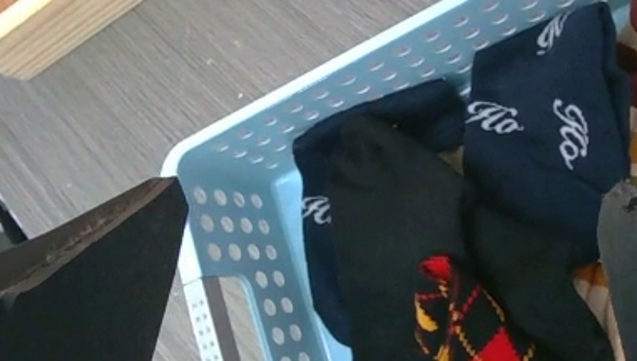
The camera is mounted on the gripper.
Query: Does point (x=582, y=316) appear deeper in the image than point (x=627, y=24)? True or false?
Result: false
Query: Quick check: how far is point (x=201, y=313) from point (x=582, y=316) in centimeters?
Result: 16.7cm
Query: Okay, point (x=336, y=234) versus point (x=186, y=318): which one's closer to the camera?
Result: point (x=336, y=234)
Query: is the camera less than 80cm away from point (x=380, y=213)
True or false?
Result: true
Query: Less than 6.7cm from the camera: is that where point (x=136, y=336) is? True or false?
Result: false
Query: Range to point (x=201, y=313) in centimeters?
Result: 34.1cm
